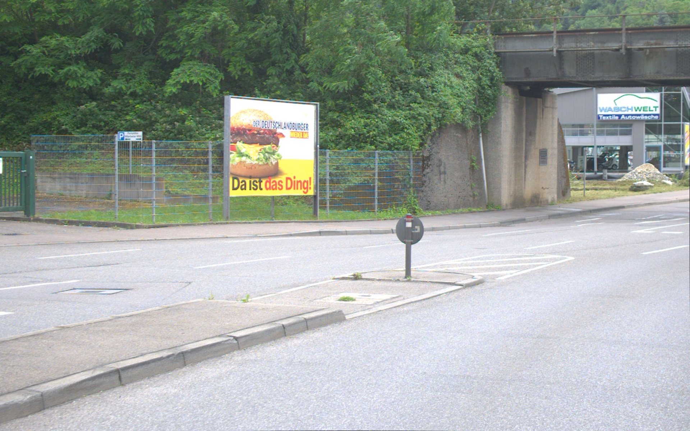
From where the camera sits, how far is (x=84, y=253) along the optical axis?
74.4ft

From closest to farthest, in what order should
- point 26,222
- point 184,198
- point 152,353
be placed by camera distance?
point 152,353 < point 26,222 < point 184,198

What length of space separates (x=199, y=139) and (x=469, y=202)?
367 inches

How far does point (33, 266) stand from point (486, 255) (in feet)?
27.3

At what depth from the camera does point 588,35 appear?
42.6 metres

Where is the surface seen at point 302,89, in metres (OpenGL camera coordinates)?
(-1.36, 4.15, -42.11)

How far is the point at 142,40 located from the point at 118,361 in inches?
1356

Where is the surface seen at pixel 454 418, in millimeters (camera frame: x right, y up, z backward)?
(739, -1366, -8164)

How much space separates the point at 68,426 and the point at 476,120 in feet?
116

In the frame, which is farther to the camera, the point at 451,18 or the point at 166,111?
the point at 451,18

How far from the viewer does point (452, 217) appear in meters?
38.8

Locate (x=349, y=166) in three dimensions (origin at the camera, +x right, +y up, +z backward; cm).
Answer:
(22, 143, -3912)

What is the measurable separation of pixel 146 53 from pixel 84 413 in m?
37.1

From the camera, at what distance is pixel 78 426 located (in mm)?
7611

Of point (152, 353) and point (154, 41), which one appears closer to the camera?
point (152, 353)

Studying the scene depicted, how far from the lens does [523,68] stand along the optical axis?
43904 millimetres

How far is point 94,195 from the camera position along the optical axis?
38920 millimetres

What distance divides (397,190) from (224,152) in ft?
18.8

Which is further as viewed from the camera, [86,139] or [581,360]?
[86,139]

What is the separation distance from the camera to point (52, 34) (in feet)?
150

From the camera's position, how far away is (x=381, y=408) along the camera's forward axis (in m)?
8.48

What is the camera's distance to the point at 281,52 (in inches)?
1640

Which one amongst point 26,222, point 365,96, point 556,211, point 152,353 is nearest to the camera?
point 152,353
